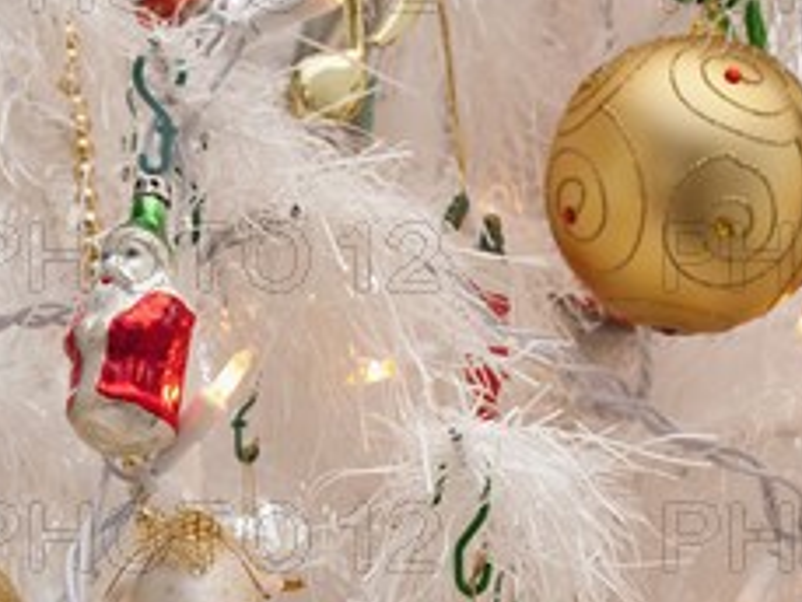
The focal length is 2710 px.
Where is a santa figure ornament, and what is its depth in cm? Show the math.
Location: (131, 341)
Edge pixels: (120, 467), (148, 180)
Size in the image = √((148 − 120)² + (467 − 180)²) = 288 px
Actual size ≈ 6.5 cm
Depth = focal length × actual size / size in the image = 2710 × 6.5 / 288 = 61.2 cm
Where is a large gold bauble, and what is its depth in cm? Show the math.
Location: (688, 187)
Edge pixels: (681, 40), (695, 334)
Size in the image = √((695 − 681)² + (334 − 40)²) = 294 px
Actual size ≈ 7.6 cm
Depth = focal length × actual size / size in the image = 2710 × 7.6 / 294 = 70.1 cm
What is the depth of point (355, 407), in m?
0.713
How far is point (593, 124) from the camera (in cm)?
70.4
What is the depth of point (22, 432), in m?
0.748
